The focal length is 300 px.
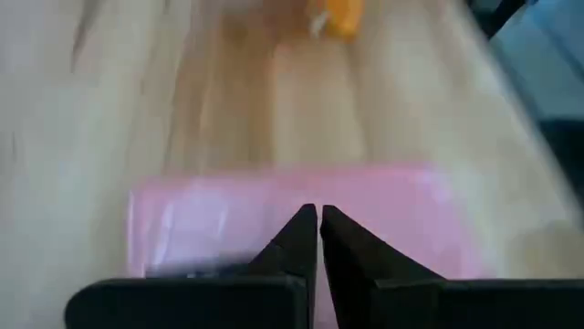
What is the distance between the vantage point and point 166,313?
35 mm

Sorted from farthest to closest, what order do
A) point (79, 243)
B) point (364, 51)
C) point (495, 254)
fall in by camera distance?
point (364, 51) > point (495, 254) > point (79, 243)

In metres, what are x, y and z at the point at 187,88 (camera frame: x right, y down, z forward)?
(-0.059, -0.044, 0.162)

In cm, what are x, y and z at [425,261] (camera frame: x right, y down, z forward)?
(6.3, 4.5, 14.1)

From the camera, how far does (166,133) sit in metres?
0.14

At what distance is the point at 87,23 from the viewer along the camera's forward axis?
0.556ft

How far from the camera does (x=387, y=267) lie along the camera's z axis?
61 millimetres

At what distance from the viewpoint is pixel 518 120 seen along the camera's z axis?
0.717ft

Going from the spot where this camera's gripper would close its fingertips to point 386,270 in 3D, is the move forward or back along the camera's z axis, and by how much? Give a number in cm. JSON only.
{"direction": "back", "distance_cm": 5.0}

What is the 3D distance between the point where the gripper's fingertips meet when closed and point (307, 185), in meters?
0.04

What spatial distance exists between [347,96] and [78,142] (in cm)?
14.7

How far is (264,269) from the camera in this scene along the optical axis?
6.0cm

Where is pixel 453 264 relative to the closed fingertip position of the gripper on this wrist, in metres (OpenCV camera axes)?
(0.068, 0.028, 0.034)

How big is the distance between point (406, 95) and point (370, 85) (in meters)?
0.03

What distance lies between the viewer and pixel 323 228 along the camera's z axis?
0.298 feet

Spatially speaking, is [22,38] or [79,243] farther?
[22,38]

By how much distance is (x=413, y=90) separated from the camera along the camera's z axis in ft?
0.68

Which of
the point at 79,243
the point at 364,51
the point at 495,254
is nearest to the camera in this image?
the point at 79,243

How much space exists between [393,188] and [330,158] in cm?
3.8

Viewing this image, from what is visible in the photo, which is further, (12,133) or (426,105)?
(426,105)

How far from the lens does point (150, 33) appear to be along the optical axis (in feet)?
0.58

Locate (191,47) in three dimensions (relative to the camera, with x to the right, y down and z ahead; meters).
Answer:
(-0.063, -0.073, 0.179)

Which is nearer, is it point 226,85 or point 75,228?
point 75,228

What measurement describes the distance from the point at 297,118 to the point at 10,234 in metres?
0.13

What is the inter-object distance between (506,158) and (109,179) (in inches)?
9.05

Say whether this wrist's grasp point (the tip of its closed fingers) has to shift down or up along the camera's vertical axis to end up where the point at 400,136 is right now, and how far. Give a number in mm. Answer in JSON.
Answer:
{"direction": "up", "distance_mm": 38}

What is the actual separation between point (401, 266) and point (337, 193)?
8.9 centimetres
